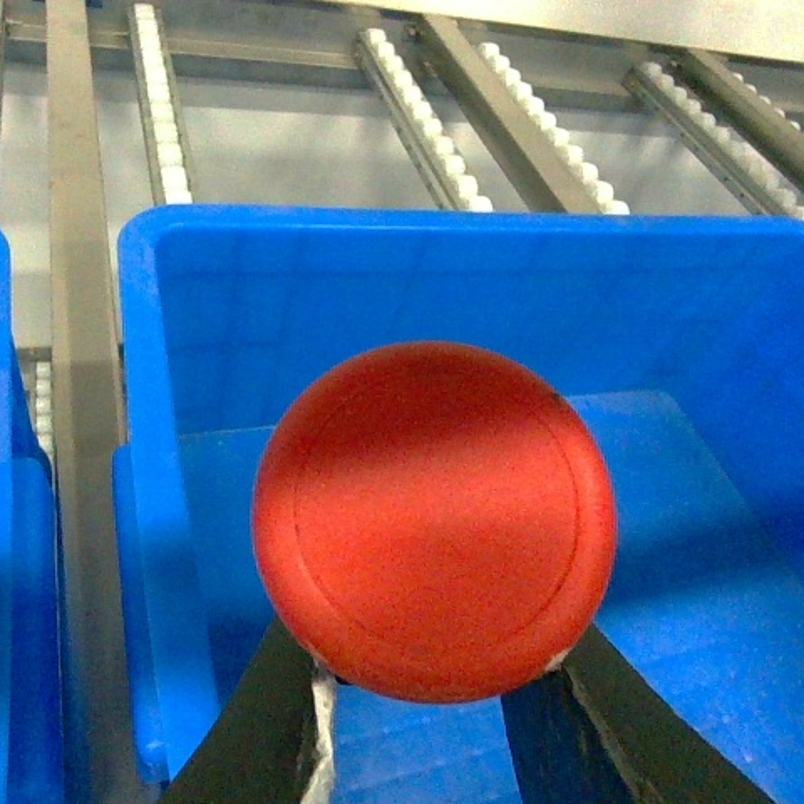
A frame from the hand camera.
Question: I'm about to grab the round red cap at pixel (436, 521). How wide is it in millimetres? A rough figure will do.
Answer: 36

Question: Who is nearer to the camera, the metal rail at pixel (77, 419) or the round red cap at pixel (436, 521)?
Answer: round red cap

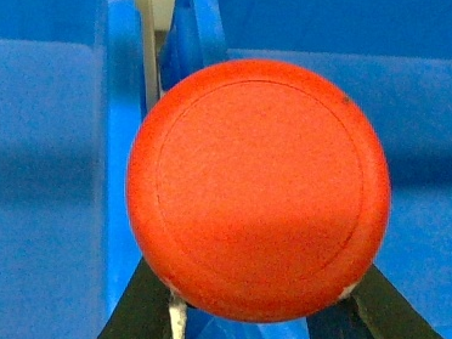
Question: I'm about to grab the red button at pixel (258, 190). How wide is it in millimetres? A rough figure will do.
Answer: 36

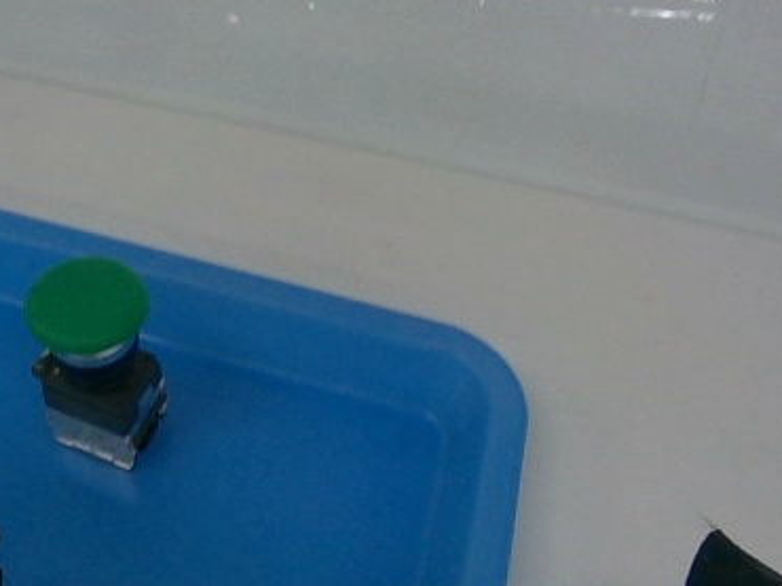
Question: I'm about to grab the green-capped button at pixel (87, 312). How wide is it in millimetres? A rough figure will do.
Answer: 40

